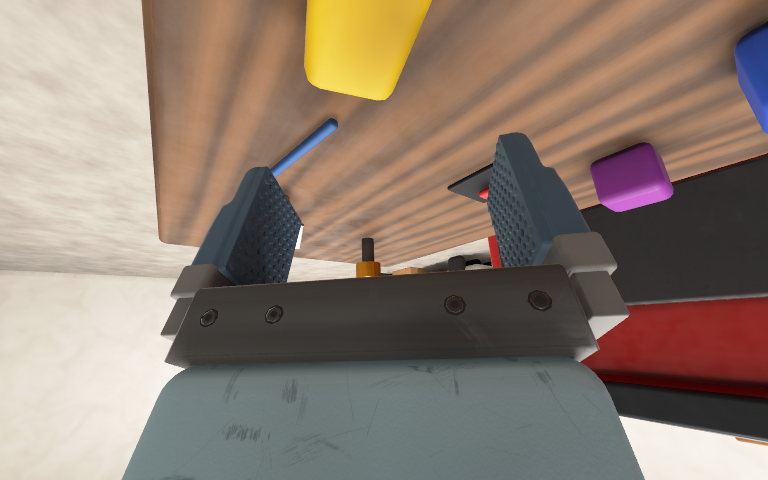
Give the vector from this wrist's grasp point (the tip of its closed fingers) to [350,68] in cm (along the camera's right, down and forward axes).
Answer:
(-1.4, -4.8, -1.0)

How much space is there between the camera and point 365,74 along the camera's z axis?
12.2 centimetres

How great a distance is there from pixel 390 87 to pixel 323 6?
1.69 inches

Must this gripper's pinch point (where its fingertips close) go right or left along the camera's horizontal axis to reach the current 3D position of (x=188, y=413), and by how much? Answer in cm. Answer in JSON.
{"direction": "left", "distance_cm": 4.0}

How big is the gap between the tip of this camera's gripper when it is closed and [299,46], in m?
0.096

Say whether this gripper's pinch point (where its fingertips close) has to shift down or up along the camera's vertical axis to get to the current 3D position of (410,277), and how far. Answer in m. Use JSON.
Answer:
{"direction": "down", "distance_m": 0.034}

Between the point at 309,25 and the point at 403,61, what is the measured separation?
0.039 metres

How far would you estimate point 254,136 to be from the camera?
0.732 feet

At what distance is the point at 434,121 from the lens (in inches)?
8.46

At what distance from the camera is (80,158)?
1.662 meters

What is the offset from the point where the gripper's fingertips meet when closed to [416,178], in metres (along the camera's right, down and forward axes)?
(0.035, -0.040, 0.169)

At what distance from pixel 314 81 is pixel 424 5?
0.054 meters

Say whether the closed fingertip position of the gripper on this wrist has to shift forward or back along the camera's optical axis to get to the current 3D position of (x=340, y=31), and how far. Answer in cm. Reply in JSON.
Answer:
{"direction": "back", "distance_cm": 2.5}

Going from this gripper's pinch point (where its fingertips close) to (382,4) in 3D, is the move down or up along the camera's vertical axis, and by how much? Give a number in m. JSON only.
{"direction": "up", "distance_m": 0.055}

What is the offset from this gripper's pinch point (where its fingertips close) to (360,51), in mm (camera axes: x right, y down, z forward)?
(-9, -50, -17)

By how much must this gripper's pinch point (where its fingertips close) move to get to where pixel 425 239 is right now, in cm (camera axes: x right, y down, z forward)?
(7.7, 2.4, 38.9)

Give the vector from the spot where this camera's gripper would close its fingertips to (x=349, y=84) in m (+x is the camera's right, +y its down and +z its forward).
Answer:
(-0.016, -0.045, -0.002)

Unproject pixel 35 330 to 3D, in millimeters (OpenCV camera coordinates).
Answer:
(-5263, 1367, 4226)

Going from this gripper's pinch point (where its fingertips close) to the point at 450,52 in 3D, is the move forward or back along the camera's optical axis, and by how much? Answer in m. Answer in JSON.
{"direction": "forward", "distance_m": 0.031}

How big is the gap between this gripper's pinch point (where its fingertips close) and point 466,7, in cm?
9.8
